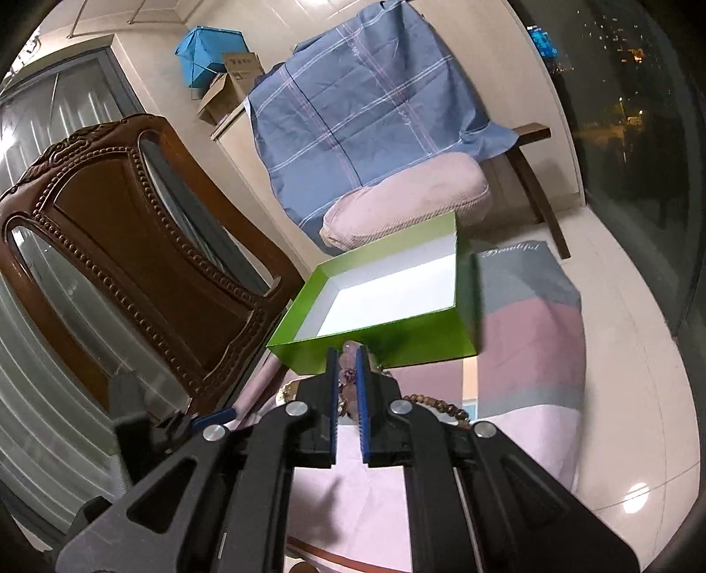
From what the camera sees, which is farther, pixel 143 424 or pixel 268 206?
pixel 268 206

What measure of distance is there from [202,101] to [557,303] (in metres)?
1.759

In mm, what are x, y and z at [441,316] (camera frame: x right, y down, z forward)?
(82, 26, 231)

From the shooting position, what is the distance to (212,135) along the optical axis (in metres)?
1.208

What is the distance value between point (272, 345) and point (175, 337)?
14.7 centimetres

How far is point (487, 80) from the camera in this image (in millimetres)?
696

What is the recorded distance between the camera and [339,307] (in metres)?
0.491

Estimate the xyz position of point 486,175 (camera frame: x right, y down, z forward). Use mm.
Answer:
(584, -471, 975)

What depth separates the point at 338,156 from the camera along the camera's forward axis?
1.038m

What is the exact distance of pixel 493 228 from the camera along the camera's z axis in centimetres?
111.2

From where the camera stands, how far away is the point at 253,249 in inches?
19.07

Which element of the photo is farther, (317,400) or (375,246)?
(375,246)

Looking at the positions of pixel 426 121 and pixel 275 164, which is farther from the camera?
pixel 275 164

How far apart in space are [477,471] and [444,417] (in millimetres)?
193

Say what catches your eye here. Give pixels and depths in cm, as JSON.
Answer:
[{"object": "carved wooden chair", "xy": [132, 246], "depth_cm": 31.1}]

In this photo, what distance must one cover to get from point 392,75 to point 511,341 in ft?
3.329

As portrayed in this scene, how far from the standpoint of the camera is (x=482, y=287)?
316mm

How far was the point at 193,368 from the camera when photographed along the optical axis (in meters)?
0.332
